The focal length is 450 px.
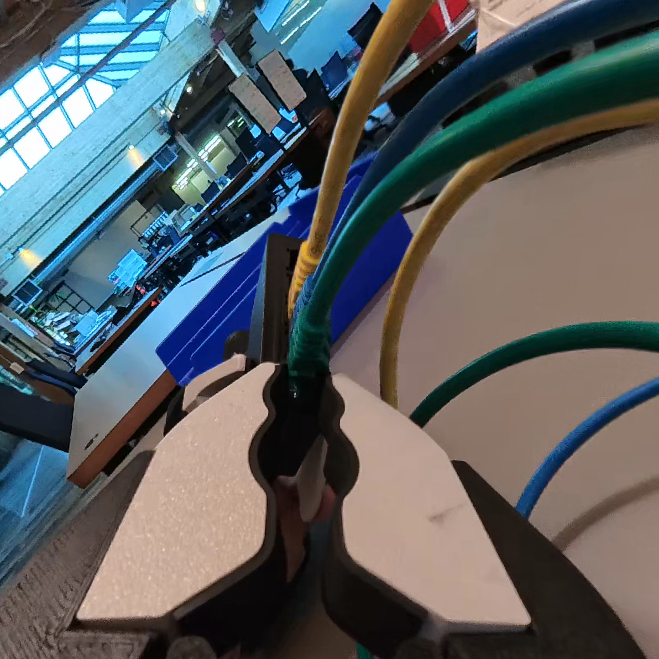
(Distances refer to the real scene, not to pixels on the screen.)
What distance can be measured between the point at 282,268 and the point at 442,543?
127 mm

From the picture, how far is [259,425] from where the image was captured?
99 mm

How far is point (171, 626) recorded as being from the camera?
0.06 meters

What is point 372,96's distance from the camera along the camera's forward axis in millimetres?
108

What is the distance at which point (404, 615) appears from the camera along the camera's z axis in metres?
0.06

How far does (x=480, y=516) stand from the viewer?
0.08m

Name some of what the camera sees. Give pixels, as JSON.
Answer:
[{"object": "yellow cord", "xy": [354, 94]}, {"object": "blue bin", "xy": [222, 312]}, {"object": "green cord", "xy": [306, 344]}]

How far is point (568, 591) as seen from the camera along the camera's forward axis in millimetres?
64

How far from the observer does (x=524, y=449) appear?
220 millimetres

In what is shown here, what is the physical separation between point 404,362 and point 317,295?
25.1cm

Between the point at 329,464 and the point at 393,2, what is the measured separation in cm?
9.4

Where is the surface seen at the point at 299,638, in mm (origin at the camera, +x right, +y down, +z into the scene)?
(-16, 165, 210)

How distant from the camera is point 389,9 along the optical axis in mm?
96

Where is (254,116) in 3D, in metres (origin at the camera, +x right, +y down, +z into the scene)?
(-0.457, -1.207, 2.884)
